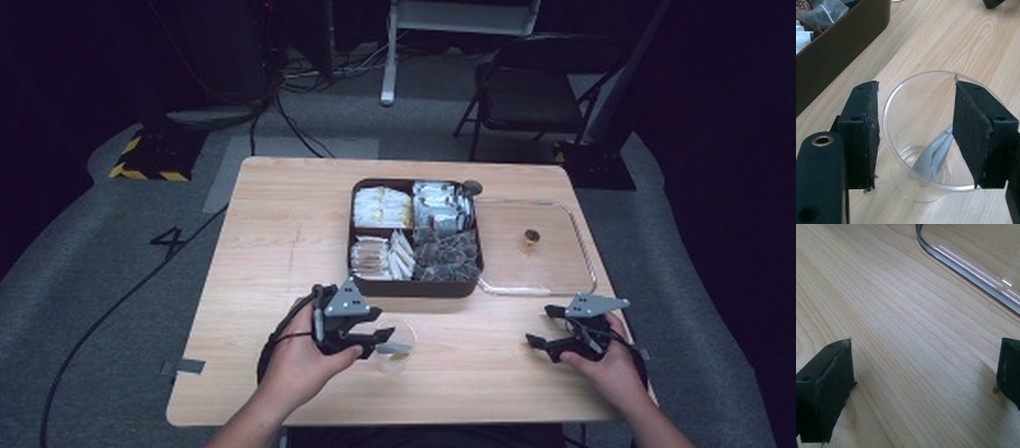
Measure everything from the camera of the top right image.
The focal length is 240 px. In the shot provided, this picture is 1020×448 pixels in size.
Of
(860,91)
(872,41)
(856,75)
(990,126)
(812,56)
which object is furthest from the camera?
(872,41)

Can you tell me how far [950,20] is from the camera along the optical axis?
313 millimetres

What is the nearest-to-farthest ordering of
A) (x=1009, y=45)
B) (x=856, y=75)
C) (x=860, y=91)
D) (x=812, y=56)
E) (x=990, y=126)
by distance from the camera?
(x=990, y=126)
(x=860, y=91)
(x=812, y=56)
(x=856, y=75)
(x=1009, y=45)

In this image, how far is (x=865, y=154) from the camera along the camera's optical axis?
3.22 inches

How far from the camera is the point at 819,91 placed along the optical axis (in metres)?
0.231

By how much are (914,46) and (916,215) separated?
182 mm

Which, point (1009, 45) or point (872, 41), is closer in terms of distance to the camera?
point (872, 41)

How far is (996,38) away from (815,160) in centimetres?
29.3

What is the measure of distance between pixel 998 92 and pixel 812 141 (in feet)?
0.747

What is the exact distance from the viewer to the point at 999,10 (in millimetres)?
335

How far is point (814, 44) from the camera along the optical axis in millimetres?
189

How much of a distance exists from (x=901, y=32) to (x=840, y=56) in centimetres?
9.5

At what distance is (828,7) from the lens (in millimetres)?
214

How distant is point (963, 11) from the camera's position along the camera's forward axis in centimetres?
32.6

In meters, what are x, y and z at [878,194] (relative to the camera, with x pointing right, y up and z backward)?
(-0.024, -0.066, -0.195)

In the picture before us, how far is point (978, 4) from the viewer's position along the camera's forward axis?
338 millimetres

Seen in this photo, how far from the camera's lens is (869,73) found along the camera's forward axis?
0.255 meters

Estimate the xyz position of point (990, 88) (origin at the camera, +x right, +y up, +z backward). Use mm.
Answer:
(88, 26, -263)

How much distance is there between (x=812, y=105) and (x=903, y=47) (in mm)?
122

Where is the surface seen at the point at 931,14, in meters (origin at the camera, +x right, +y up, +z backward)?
(0.031, 0.128, -0.316)

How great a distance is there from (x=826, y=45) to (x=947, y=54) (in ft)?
0.456

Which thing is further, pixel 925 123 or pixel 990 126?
pixel 925 123
